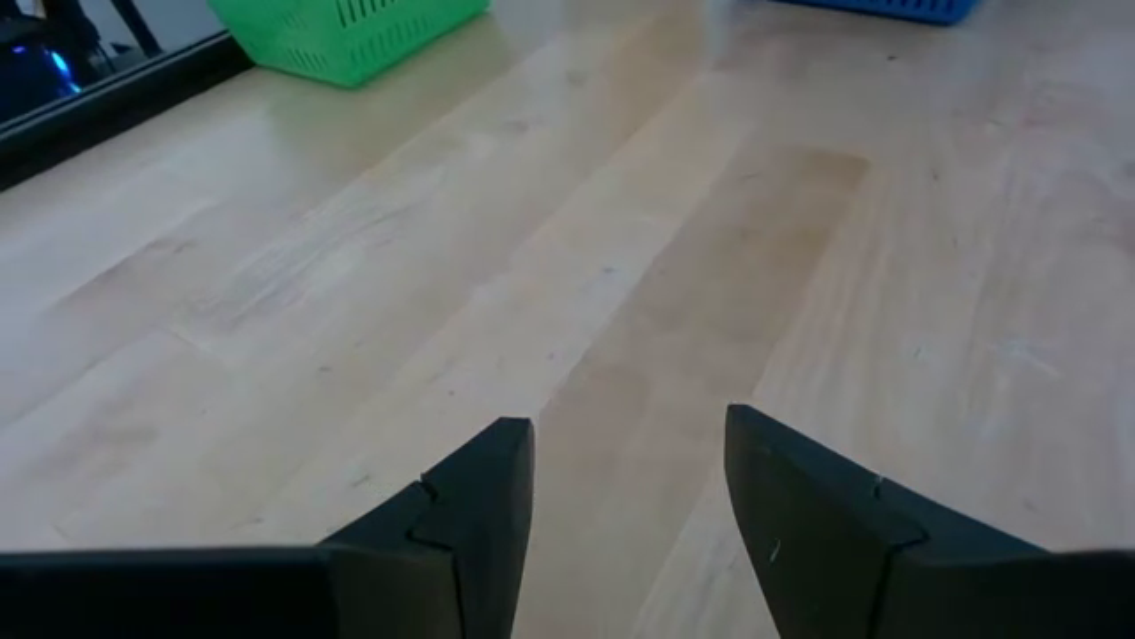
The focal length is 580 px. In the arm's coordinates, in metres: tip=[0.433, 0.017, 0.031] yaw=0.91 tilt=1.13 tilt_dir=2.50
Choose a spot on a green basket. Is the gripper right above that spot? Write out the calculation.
Green basket: at (332, 41)
Spot straight below the gripper: (623, 506)
Gap right in the picture ~ -0.129 m
Gap up in the picture ~ 0.234 m
Picture right, in the arm's axes = (cos(yaw), sin(yaw)) = (cos(0.91), sin(0.91)) = (0.614, 0.790)
Picture up, in the arm's axes = (-sin(yaw), cos(yaw)) = (-0.790, 0.614)
Move = gap right * picture right + gap up * picture up = -0.129 * (0.614, 0.790) + 0.234 * (-0.790, 0.614) = (-0.264, 0.042) m
New position = tip + move = (0.433, 0.017) + (-0.264, 0.042) = (0.169, 0.059) m
Length of the move = sqrt((-0.264)**2 + 0.042**2) = 0.267 m
Lined up (within 0.02 m)? 0.267 >= 0.02, so no
